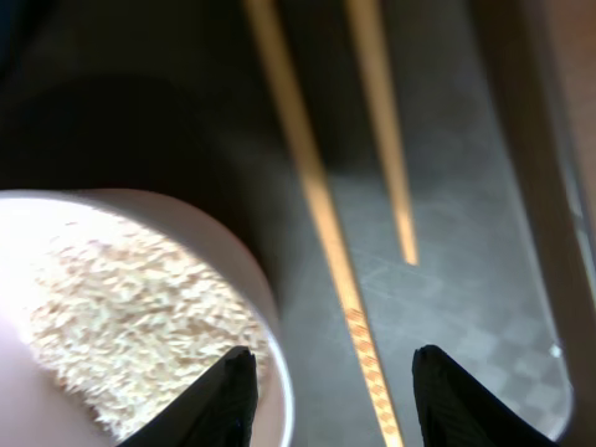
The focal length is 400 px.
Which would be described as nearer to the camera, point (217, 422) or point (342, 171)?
point (217, 422)

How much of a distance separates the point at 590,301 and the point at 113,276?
0.550 ft

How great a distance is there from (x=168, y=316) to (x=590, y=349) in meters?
0.15

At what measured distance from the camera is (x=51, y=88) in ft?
0.44

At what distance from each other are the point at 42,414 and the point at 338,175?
0.457 feet

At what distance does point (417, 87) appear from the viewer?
0.12 metres

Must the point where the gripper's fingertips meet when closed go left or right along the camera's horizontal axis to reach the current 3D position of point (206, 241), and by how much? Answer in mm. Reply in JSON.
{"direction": "left", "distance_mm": 34}

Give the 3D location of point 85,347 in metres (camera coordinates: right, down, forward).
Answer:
(-0.076, 0.044, 0.151)

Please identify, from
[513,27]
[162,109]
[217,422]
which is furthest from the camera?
[162,109]

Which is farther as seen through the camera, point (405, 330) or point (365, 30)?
point (405, 330)

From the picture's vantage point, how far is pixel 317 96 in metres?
0.13

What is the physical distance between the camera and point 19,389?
15.2 centimetres

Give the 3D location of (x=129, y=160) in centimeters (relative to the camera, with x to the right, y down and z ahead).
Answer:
(-5.6, -2.1, 14.0)

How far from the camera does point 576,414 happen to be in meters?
0.15

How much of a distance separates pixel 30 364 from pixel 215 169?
10.0cm

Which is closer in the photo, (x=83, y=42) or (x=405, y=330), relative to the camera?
(x=83, y=42)

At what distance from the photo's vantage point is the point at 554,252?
0.435 ft

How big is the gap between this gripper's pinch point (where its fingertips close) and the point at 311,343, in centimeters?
6.2

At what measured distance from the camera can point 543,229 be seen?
0.13m

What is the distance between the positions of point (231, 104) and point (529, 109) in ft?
0.30

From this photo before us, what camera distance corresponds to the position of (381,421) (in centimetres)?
16.3

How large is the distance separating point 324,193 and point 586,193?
0.09 m

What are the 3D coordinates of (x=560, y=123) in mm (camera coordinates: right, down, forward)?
(82, -31, 119)

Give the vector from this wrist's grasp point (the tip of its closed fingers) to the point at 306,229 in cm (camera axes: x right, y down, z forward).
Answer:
(-0.4, -3.2, 4.6)

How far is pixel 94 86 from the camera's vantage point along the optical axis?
133 millimetres

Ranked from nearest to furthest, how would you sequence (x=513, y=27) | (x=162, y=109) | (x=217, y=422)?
(x=217, y=422) → (x=513, y=27) → (x=162, y=109)

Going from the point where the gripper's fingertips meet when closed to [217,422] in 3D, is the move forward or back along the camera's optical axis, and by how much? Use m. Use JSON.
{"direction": "back", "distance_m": 0.022}
